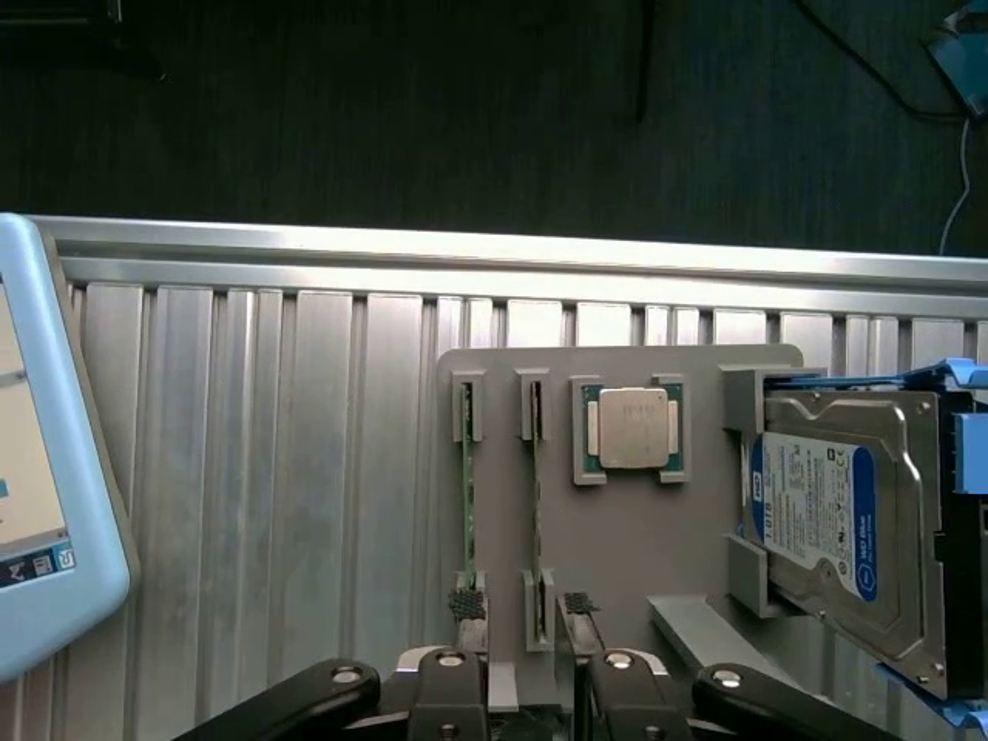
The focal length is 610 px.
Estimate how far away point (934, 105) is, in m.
1.281
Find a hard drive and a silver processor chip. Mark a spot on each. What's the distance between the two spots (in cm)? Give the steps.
Hard drive: at (849, 493), depth ≈ 23.9 cm
Silver processor chip: at (633, 416), depth ≈ 32.7 cm
Gap across the image ≈ 7.1 cm
Depth gap = 32.7 - 23.9 = 8.8 cm
Straight-line distance = √(gap across the image² + depth gap²) = √(7.1² + 8.8²) = 11.3 cm
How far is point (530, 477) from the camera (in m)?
0.338
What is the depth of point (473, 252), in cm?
34.8
